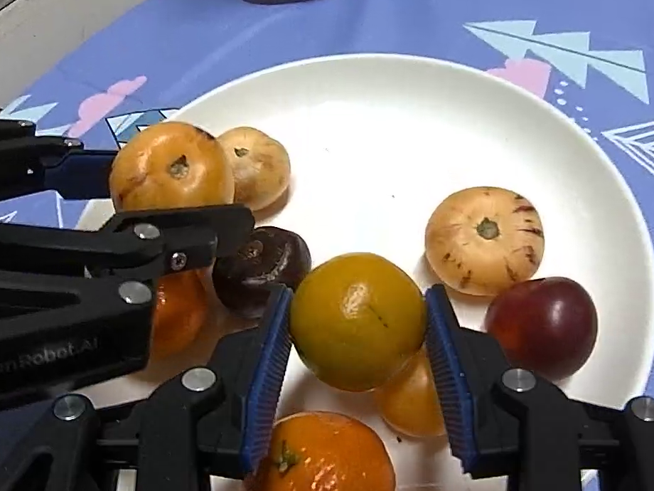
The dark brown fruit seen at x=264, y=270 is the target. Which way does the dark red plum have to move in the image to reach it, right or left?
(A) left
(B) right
A

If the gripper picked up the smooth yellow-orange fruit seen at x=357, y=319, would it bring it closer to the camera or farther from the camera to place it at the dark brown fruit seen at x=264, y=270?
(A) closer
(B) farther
B

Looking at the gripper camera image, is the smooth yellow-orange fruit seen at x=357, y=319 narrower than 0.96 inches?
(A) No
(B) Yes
A

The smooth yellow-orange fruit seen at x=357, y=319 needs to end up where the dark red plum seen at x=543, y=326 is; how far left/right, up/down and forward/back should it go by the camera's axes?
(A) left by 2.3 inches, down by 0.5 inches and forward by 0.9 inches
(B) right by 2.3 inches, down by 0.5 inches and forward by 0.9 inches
B

